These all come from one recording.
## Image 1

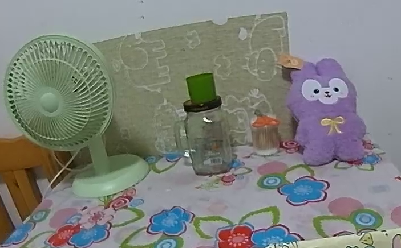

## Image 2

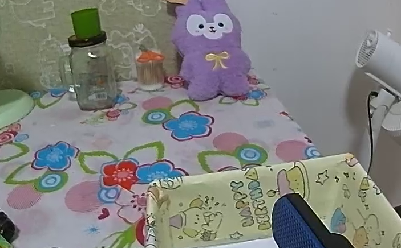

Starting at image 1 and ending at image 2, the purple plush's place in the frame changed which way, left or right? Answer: left
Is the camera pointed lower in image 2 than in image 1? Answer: yes
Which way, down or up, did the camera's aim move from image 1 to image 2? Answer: down
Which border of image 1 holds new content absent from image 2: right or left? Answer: left
